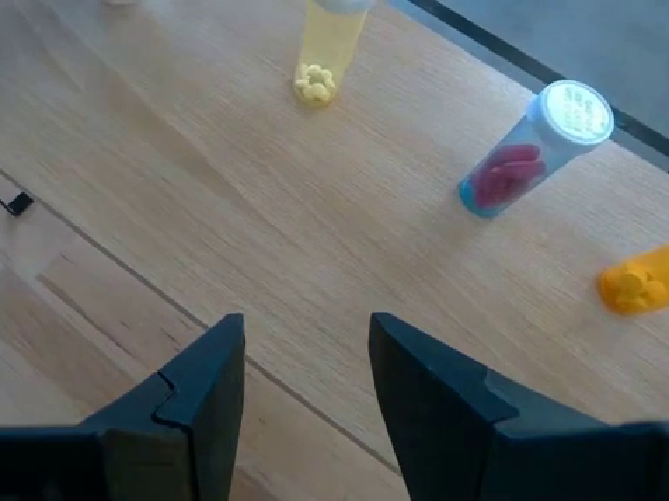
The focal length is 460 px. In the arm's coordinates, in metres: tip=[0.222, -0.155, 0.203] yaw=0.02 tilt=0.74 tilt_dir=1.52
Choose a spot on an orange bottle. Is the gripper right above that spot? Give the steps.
Orange bottle: pixel (655, 274)
Where the gripper would land: (285, 369)
Error right in the picture ≈ 0.144 m
Error up in the picture ≈ 0.036 m
Picture right, in the arm's axes = (cos(yaw), sin(yaw)) = (cos(0.02), sin(0.02)) = (1.000, 0.020)
Picture up, in the arm's axes = (-sin(yaw), cos(yaw)) = (-0.020, 1.000)
Move = error right × picture right + error up × picture up = 0.144 × (1.000, 0.020) + 0.036 × (-0.020, 1.000) = (0.143, 0.039) m
New position = tip + move = (0.222, -0.155) + (0.143, 0.039) = (0.365, -0.116) m
Length of the move = √(0.143² + 0.039²) = 0.148 m
Lined up (within 0.02 m)? 0.148 ≥ 0.02, so no
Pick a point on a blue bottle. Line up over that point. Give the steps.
Blue bottle: pixel (529, 148)
Where the gripper would land: (285, 369)
Error right in the picture ≈ 0.084 m
Error up in the picture ≈ 0.073 m
Picture right, in the arm's axes = (cos(yaw), sin(yaw)) = (cos(0.02), sin(0.02)) = (1.000, 0.020)
Picture up, in the arm's axes = (-sin(yaw), cos(yaw)) = (-0.020, 1.000)
Move = error right × picture right + error up × picture up = 0.084 × (1.000, 0.020) + 0.073 × (-0.020, 1.000) = (0.083, 0.075) m
New position = tip + move = (0.222, -0.155) + (0.083, 0.075) = (0.305, -0.080) m
Length of the move = √(0.083² + 0.075²) = 0.112 m
Already lined up (within 0.02 m)? 0.112 ≥ 0.02, so no
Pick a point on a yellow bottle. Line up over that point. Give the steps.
Yellow bottle: pixel (314, 56)
Where the gripper would land: (285, 369)
Error right in the picture ≈ 0.011 m
Error up in the picture ≈ 0.130 m
Picture right, in the arm's axes = (cos(yaw), sin(yaw)) = (cos(0.02), sin(0.02)) = (1.000, 0.020)
Picture up, in the arm's axes = (-sin(yaw), cos(yaw)) = (-0.020, 1.000)
Move = error right × picture right + error up × picture up = 0.011 × (1.000, 0.020) + 0.130 × (-0.020, 1.000) = (0.008, 0.130) m
New position = tip + move = (0.222, -0.155) + (0.008, 0.130) = (0.230, -0.025) m
Length of the move = √(0.008² + 0.130²) = 0.130 m
Already lined up (within 0.02 m)? 0.130 ≥ 0.02, so no
